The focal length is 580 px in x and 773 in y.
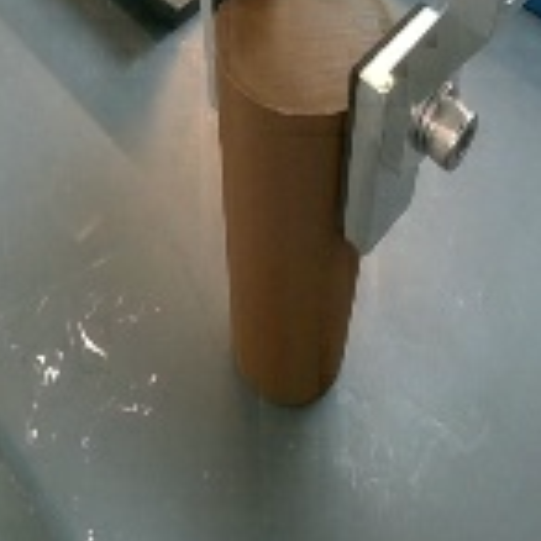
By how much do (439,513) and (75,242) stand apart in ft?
0.493

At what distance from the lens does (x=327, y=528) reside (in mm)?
182

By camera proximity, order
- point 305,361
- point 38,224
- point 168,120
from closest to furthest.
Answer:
point 305,361 < point 38,224 < point 168,120

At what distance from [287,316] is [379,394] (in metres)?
0.056

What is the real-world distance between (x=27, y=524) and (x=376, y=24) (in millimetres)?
138

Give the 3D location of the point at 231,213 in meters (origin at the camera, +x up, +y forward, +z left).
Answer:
(0.011, 0.148, 0.010)

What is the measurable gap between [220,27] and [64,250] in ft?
0.410

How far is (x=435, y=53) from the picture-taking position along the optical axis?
0.351 ft

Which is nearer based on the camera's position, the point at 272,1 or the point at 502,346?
the point at 272,1

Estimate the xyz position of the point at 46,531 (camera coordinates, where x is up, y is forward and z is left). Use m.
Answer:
(-0.061, 0.180, 0.069)

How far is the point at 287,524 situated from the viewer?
0.598 feet

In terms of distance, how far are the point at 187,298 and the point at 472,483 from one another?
11.0 cm

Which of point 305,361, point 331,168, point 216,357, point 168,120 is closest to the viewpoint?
point 331,168

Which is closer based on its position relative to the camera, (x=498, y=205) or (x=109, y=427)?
(x=109, y=427)

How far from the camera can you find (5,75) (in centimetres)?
26.1

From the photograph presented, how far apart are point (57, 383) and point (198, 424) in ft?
0.165

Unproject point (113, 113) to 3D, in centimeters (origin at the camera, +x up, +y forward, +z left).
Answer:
(5.2, 25.3, 6.9)

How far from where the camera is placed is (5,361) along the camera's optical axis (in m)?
0.203

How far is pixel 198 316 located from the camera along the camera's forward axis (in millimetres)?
212

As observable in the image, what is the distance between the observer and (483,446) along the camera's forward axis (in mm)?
194

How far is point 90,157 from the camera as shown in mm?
242

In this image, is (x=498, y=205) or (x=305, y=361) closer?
(x=305, y=361)

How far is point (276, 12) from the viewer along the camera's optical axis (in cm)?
12.6
